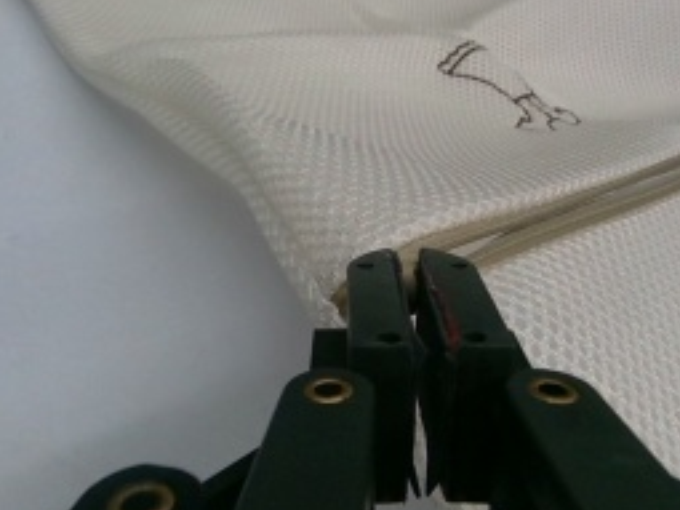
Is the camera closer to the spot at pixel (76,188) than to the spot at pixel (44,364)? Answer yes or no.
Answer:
No.
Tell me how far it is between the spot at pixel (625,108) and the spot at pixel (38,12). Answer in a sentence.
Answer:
The spot at pixel (625,108) and the spot at pixel (38,12) are 30.9 centimetres apart.
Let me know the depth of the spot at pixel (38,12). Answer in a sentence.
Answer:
From the lens, the spot at pixel (38,12) is about 29.6 centimetres away.
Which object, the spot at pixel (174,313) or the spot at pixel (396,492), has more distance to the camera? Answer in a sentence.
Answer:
For the spot at pixel (174,313) versus the spot at pixel (396,492), the deeper object is the spot at pixel (174,313).
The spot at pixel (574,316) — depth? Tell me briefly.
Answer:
The depth of the spot at pixel (574,316) is 17.2 centimetres.
